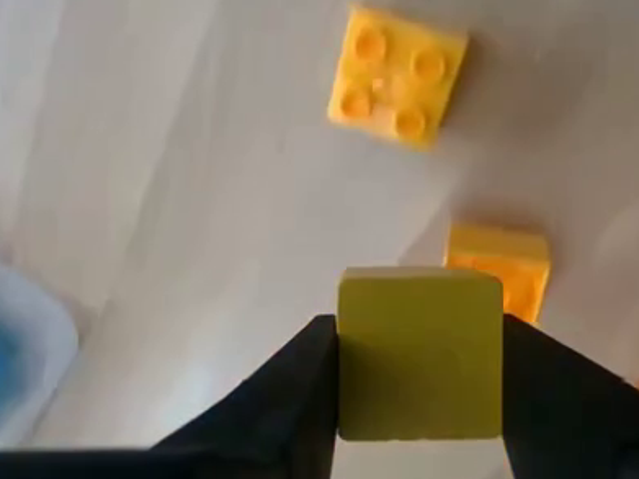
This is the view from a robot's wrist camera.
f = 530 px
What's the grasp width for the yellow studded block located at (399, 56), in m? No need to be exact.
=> Approx. 0.03 m
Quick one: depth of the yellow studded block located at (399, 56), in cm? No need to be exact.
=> Approx. 14 cm
